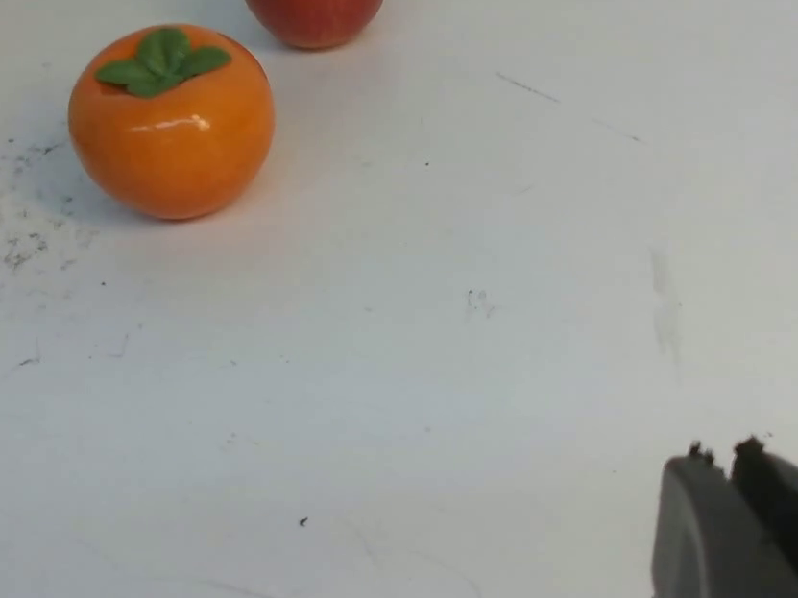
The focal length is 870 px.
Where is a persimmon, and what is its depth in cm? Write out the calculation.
Pixel: (171, 109)
Endpoints: (87, 65), (257, 172)
Size in pixels = √((257 - 87)² + (172 - 65)²) = 201 px
Actual size ≈ 8.0 cm
Distance = focal length × actual size / size in pixels = 870 × 8.0 / 201 = 34.6 cm
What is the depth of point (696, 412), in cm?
27.7
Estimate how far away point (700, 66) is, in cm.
43.0
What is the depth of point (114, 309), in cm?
33.5
